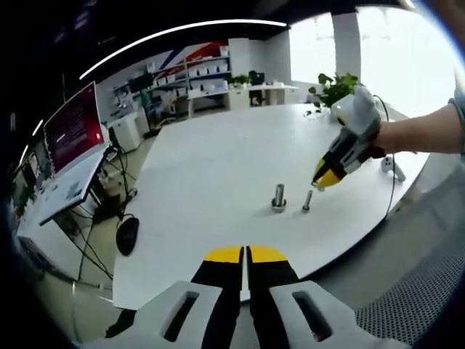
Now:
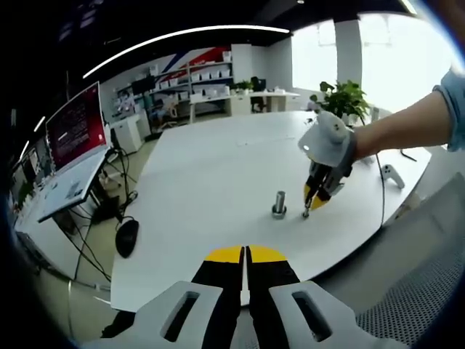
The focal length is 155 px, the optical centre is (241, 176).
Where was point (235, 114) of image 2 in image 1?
[233, 108]
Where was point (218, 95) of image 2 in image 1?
[216, 90]
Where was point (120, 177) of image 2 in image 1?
[120, 176]
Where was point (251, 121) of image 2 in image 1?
[250, 115]
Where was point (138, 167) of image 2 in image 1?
[137, 165]
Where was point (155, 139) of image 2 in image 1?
[153, 136]
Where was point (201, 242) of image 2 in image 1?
[201, 238]
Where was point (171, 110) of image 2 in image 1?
[169, 106]
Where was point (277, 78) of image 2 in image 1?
[275, 72]
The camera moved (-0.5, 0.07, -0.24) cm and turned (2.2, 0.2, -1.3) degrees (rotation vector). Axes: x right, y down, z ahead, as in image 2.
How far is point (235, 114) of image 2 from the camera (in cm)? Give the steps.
Same point in image 1: (233, 108)
Lens distortion: too large to triangulate
Estimated depth ≈ 299.0 cm
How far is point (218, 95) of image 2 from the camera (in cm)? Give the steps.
Same point in image 1: (216, 90)
Lens distortion: too large to triangulate
Estimated depth ≈ 291.9 cm
